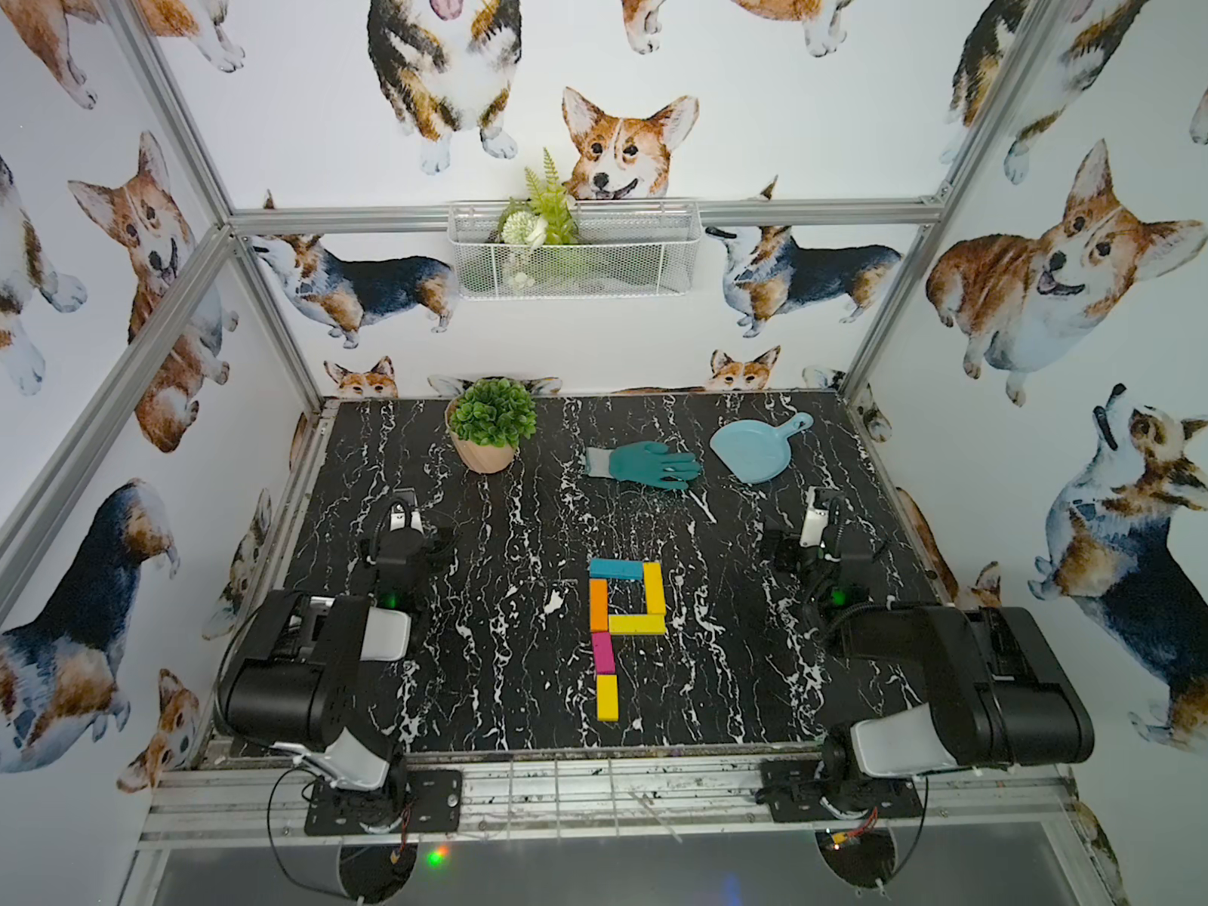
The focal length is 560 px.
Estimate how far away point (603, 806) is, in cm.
75.2
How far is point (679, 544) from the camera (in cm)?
100.1
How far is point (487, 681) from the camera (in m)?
0.860
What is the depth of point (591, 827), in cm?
74.0
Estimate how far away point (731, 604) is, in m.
0.935
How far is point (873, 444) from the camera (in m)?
1.214
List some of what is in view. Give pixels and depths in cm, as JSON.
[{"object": "orange long block", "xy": [599, 587], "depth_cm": 95.0}, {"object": "magenta block", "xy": [604, 646], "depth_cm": 87.6}, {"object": "small yellow block", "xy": [606, 685], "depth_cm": 84.1}, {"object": "teal rubber glove", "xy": [663, 466], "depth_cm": 110.3}, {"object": "green potted plant", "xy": [486, 426], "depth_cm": 97.5}]
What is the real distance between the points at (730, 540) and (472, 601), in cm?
46.8
